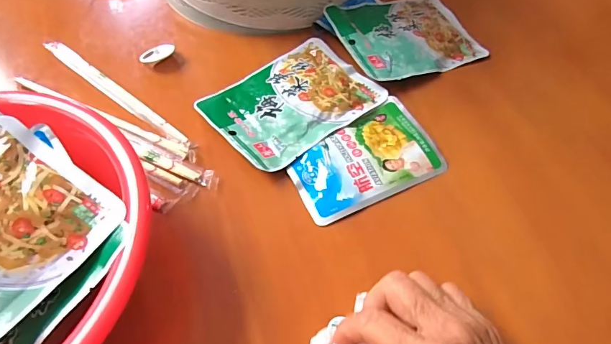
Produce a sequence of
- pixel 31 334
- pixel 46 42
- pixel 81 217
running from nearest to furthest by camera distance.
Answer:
1. pixel 31 334
2. pixel 81 217
3. pixel 46 42

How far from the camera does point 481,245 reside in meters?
0.324

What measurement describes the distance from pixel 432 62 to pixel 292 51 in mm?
142

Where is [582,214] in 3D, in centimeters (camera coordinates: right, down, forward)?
(22.4, 3.4, 34.6)

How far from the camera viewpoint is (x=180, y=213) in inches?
12.84

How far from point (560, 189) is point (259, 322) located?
27.2 centimetres

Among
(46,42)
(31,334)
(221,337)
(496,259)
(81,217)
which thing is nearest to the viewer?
(31,334)

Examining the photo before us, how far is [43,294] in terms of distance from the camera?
0.220m

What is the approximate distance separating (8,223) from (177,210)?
11.9 cm

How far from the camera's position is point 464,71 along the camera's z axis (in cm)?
43.4

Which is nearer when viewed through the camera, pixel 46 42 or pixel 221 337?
pixel 221 337

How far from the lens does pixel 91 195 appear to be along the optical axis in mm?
250

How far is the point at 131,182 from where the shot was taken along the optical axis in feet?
0.859

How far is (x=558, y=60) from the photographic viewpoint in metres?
0.446

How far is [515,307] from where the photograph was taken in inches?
11.71

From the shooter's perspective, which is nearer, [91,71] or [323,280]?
[323,280]

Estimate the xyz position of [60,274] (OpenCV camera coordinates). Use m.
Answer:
(-0.137, 0.057, 0.226)

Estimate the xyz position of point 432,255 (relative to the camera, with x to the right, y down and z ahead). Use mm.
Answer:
(95, 63, 317)

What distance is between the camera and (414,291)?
0.804ft

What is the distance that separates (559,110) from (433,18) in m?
0.159

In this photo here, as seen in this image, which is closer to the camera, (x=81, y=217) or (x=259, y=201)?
(x=81, y=217)

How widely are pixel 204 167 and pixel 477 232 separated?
0.227 metres

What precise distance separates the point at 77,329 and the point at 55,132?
0.154m
